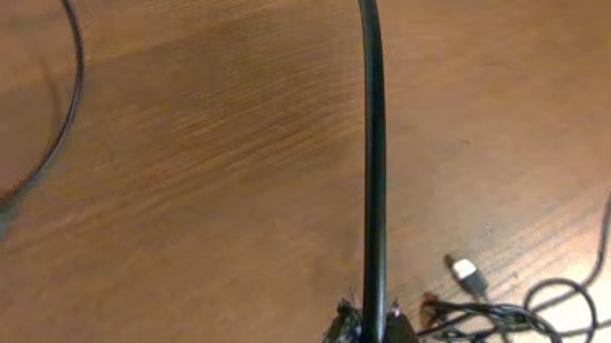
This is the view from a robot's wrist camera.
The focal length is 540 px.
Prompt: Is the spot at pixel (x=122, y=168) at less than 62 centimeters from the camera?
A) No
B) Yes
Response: B

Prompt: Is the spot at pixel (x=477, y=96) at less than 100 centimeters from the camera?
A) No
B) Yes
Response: B

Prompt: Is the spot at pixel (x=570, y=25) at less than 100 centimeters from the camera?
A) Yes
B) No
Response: A

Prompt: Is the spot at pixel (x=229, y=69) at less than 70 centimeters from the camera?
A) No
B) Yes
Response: B

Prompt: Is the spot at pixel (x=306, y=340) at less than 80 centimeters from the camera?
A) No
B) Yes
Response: B

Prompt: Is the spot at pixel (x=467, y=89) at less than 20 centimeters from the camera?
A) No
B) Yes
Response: A

